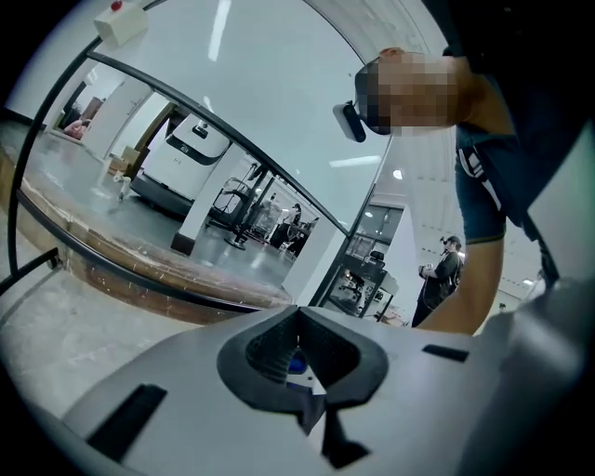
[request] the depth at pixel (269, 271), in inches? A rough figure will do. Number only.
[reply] 54
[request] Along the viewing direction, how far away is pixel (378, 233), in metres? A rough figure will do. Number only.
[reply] 5.37
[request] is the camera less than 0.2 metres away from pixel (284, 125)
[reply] no
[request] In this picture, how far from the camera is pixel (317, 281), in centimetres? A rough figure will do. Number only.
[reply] 104
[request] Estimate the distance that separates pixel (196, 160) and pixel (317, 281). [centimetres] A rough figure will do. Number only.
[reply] 154
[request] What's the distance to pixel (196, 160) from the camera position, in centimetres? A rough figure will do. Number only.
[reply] 107
